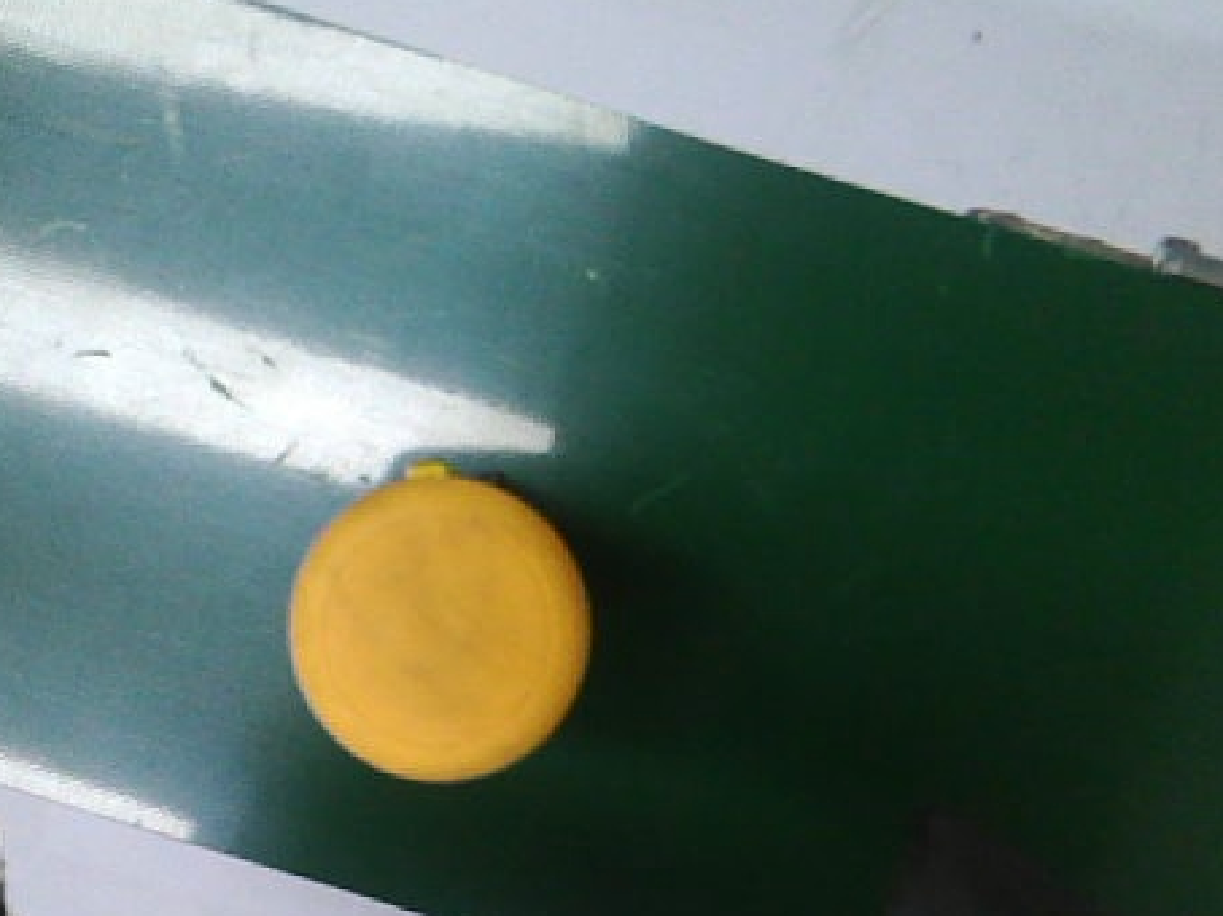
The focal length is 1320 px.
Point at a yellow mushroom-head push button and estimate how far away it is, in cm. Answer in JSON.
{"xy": [440, 629], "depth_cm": 17.4}
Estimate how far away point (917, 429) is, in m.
0.23
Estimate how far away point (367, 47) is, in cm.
23.3
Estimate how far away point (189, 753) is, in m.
0.24
